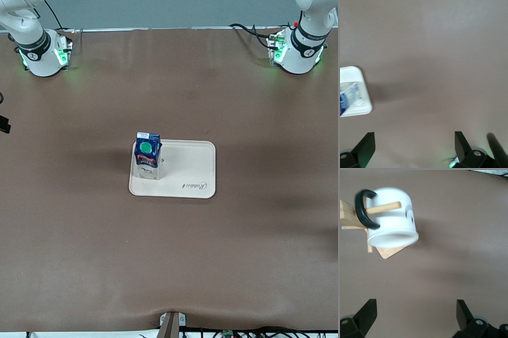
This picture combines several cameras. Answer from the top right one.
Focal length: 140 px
Input: Under 300mm from the camera, point (375, 51)?
Output: no
Input: For my depth test, please say which of point (348, 27) and point (482, 131) is the farther object.
Output: Point (482, 131) is further away.
Input: Determine whether point (498, 32) or point (350, 113) is closer to the camera.
Output: I'd say point (498, 32).
